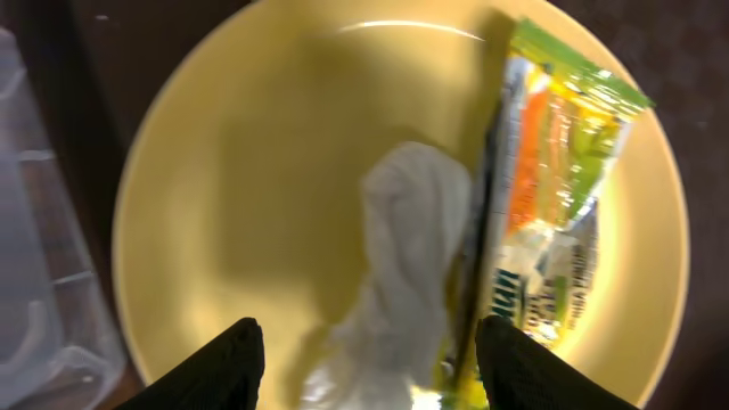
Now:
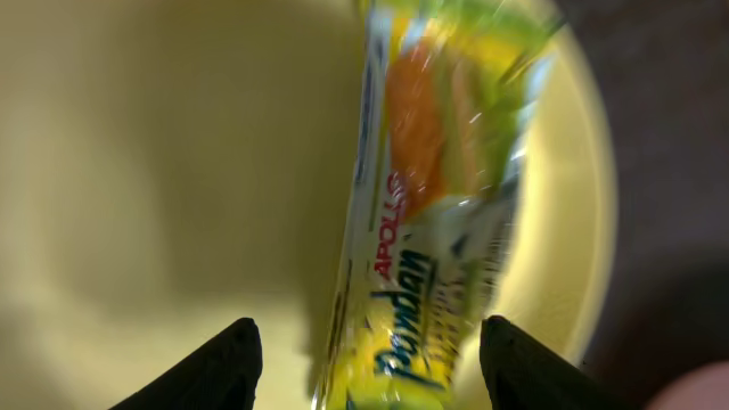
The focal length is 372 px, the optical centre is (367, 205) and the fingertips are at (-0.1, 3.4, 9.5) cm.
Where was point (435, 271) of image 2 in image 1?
[525, 287]
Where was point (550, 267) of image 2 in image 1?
[628, 312]
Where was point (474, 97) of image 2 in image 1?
[570, 142]
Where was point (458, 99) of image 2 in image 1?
[557, 142]
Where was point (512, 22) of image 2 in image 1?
[618, 90]
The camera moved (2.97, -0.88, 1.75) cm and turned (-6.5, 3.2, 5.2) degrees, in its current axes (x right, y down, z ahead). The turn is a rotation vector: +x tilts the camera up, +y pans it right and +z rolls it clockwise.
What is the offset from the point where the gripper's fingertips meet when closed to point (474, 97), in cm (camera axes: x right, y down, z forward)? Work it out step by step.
Same point in image 1: (570, 142)
Lens distortion: small
Corrected for the turn = (570, 142) rotated by (6.5, -3.2, -5.2) degrees = (541, 83)
Shift in x = 541 - 474 = 67 px
Pixels from centre = 541 - 367 = 174 px
Depth = (focal length * move right - pixels from centre * move ahead) / shift = (372 * 2.97 - 174 * 1.75) / 67 = (1104.84 - 304.5) / 67 = 800.34 / 67 = 11.9 cm
Right of the camera = (x - centre x) * depth / focal length = (474 - 367) * 11.9 / 372 = 3.4 cm
Down from the camera = (y - centre y) * depth / focal length = (97 - 205) * 11.9 / 372 = -3.5 cm
Offset = (right, down, depth) - fingertips = (3.4, -3.5, 11.9) - (-0.1, 3.4, 9.5) = (3.5, -6.9, 2.4) cm
Would the fingertips close on that exact spot? no
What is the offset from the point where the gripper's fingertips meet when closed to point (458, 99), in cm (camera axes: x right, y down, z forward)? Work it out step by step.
Same point in image 1: (557, 142)
Lens distortion: small
Corrected for the turn = (557, 142) rotated by (6.5, -3.2, -5.2) degrees = (528, 84)
Shift in x = 528 - 458 = 70 px
Pixels from centre = 528 - 367 = 161 px
Depth = (focal length * move right - pixels from centre * move ahead) / shift = (372 * 2.97 - 161 * 1.75) / 70 = (1104.84 - 281.75) / 70 = 823.09 / 70 = 11.8 cm
Right of the camera = (x - centre x) * depth / focal length = (458 - 367) * 11.8 / 372 = 2.9 cm
Down from the camera = (y - centre y) * depth / focal length = (99 - 205) * 11.8 / 372 = -3.4 cm
Offset = (right, down, depth) - fingertips = (2.9, -3.4, 11.8) - (-0.1, 3.4, 9.5) = (3.0, -6.8, 2.3) cm
Would the fingertips close on that exact spot? no
